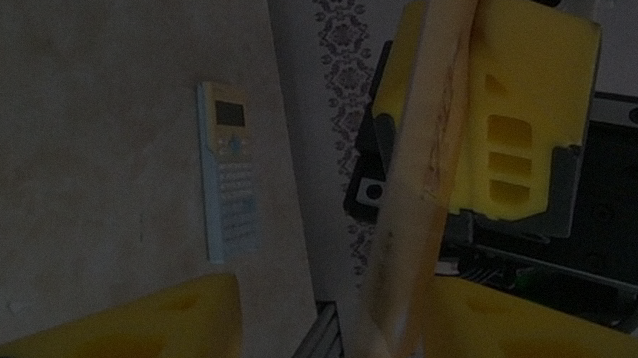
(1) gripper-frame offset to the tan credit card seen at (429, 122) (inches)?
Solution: right: 0.7 inches / up: 1.0 inches / forward: 0.7 inches
